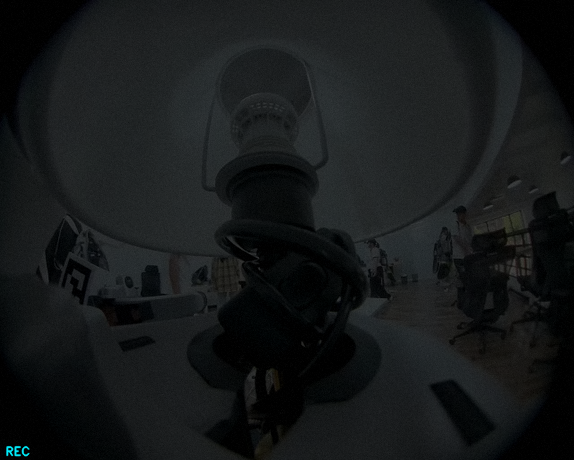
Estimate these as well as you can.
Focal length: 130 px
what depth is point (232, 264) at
197 cm

